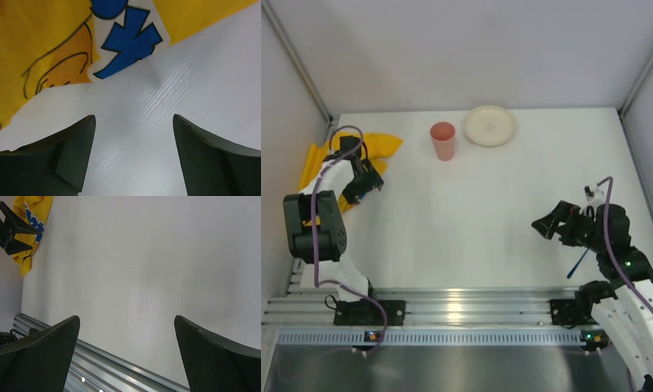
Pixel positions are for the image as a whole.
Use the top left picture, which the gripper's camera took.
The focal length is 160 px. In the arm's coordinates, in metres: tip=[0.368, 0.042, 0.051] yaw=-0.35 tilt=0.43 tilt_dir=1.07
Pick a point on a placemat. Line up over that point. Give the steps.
Placemat: pixel (53, 49)
Where the gripper would land: (131, 101)
Gap right in the picture ≈ -0.073 m
Gap up in the picture ≈ 0.060 m
Picture right, in the arm's axes = (cos(yaw), sin(yaw)) = (cos(-0.35), sin(-0.35)) = (0.939, -0.343)
Picture up, in the arm's axes = (-sin(yaw), cos(yaw)) = (0.343, 0.939)
Move = gap right · picture right + gap up · picture up = -0.073 · (0.939, -0.343) + 0.060 · (0.343, 0.939) = (-0.048, 0.081) m
Target = tip + move = (0.368, 0.042) + (-0.048, 0.081) = (0.320, 0.123) m
Length of the move = √((-0.048)² + 0.081²) = 0.094 m
Lined up to begin with (within 0.02 m)? 0.094 ≥ 0.02, so no
